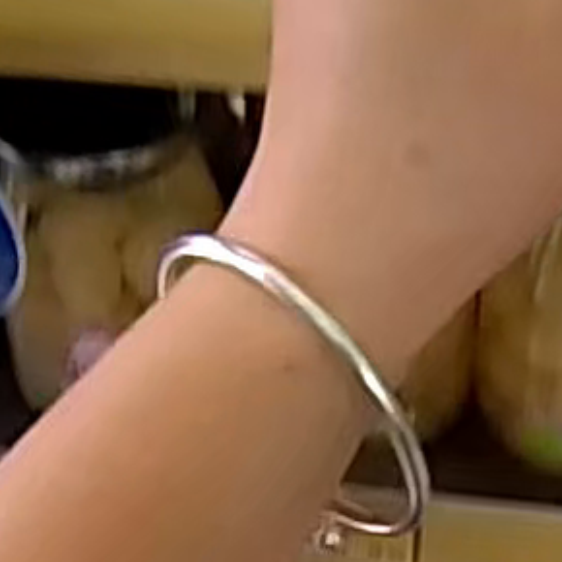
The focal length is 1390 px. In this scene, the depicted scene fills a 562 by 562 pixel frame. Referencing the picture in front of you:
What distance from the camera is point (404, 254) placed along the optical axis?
0.751ft

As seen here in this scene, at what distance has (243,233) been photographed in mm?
245

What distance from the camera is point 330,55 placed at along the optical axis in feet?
0.775

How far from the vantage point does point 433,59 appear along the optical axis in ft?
0.737

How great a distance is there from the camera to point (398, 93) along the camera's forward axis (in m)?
0.227

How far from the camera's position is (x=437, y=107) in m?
0.224

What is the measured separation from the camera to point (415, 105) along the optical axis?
0.225 meters

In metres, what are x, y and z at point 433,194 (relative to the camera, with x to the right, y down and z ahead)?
(0.025, -0.014, 0.227)

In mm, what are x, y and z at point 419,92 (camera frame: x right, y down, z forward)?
(22, -30, 225)

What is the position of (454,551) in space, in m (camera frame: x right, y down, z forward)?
(0.071, 0.110, 0.559)

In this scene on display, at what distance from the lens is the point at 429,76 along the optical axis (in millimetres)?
225

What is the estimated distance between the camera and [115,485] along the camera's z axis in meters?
0.232
